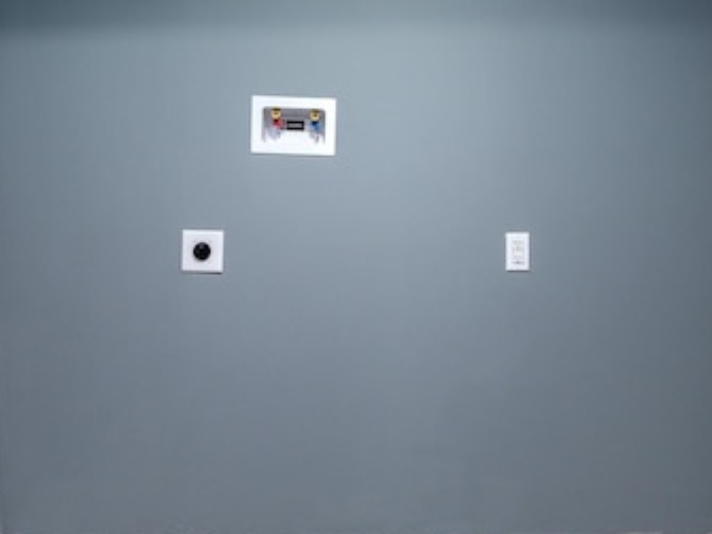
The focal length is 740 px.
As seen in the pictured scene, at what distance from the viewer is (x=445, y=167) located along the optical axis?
2489 mm

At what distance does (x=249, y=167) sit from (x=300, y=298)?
480 millimetres

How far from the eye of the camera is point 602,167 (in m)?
2.49

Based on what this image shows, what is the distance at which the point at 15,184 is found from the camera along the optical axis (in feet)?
8.21

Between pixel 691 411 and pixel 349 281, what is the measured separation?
1.25 m

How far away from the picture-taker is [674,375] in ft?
8.27

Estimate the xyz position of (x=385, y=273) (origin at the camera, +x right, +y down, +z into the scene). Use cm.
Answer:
(10, 2, 251)

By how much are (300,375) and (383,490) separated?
0.48 metres

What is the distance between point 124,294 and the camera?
8.29 ft

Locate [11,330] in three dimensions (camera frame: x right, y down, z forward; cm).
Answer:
(-117, 21, 253)

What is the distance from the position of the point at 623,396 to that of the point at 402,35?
1.44m

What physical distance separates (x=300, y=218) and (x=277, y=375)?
1.78 feet

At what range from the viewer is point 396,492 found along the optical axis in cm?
255

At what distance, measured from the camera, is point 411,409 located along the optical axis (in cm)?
254

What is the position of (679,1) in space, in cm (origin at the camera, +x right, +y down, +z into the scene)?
(110, -91, 246)

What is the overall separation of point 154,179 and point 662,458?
1.98 m

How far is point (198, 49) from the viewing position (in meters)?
2.48

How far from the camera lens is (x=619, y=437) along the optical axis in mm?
2534
